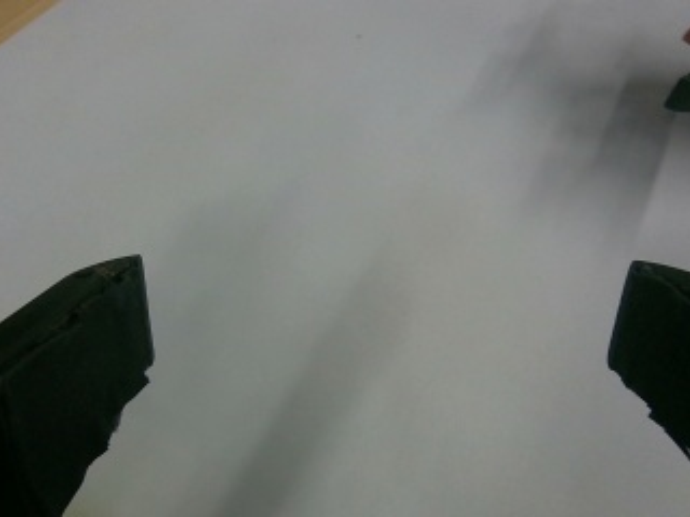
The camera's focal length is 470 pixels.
Query: how far pixel (x=591, y=98) from pixel (x=22, y=46)
Give it in cm. A rough figure will do. Return JSON.
Result: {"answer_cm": 39}
Query: Pixel (x=501, y=158): how much farther than pixel (x=29, y=294), in cm? A rough figure will do. Return JSON.
Result: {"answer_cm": 7}
Query: Please report the distance between the lens and pixel (x=149, y=487). Give it in cm. A rough figure will do. Return JSON.
Result: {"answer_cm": 20}
